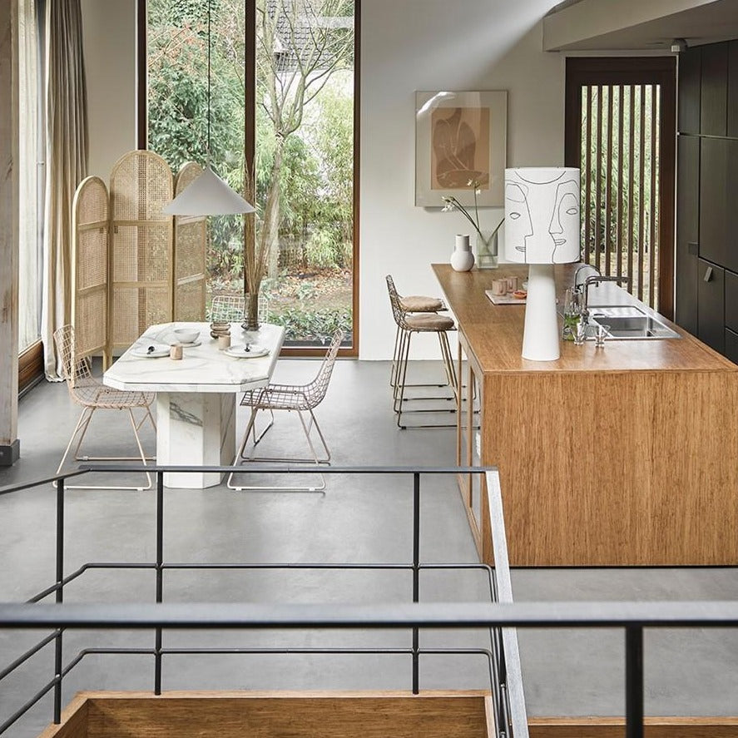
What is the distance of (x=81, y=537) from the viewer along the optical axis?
5.80 meters

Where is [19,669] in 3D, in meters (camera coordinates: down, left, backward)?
(1.07, 1.25, -4.35)

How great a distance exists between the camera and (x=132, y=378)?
631 cm

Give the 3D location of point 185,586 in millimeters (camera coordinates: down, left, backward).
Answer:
(927, 779, -5188)

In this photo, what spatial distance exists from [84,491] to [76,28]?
4.71m

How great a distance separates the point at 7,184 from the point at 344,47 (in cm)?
436

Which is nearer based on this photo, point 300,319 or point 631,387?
point 631,387

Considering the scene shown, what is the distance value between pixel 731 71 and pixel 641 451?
12.4 feet

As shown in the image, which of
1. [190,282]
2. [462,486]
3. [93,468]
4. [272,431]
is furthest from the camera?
[190,282]

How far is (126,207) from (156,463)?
298 cm

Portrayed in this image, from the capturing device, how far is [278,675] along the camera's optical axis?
14.2 ft

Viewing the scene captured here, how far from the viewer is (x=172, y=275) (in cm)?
928

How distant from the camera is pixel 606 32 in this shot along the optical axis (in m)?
8.12

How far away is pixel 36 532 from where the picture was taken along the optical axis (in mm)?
5879

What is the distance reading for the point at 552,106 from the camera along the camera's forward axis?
1033 centimetres

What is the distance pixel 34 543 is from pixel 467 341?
2294 mm

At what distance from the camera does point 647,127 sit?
10500 mm

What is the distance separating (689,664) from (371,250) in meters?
6.56

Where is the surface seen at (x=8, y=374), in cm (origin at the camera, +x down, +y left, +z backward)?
(3, 207, -702)

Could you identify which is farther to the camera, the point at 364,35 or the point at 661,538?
the point at 364,35

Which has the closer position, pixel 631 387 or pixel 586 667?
pixel 586 667

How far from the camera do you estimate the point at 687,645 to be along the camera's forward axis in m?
4.55

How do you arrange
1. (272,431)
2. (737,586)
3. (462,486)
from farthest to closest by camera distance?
1. (272,431)
2. (462,486)
3. (737,586)
